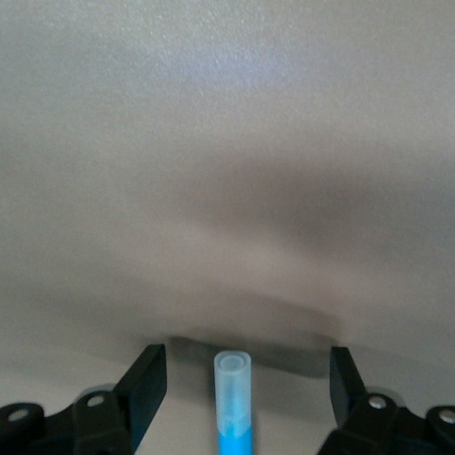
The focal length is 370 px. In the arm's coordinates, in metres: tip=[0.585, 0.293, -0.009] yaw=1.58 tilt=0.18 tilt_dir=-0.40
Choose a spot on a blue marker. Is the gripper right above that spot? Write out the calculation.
Blue marker: pixel (232, 403)
Where the gripper would land: (251, 362)
Offset right in the picture: about -0.006 m
Offset up in the picture: about -0.009 m
Picture right, in the arm's axes = (cos(yaw), sin(yaw)) = (cos(1.58), sin(1.58)) = (-0.009, 1.000)
Picture up, in the arm's axes = (-sin(yaw), cos(yaw)) = (-1.000, -0.009)
Move = offset right * picture right + offset up * picture up = -0.006 * (-0.009, 1.000) + (-0.009) * (-1.000, -0.009) = (0.009, -0.006) m
Goal = tip + move = (0.585, 0.293) + (0.009, -0.006) = (0.594, 0.287) m
Length of the move = sqrt(0.009^2 + (-0.006)^2) = 0.011 m
Lined up (within 0.02 m)? 0.011 < 0.02, so yes
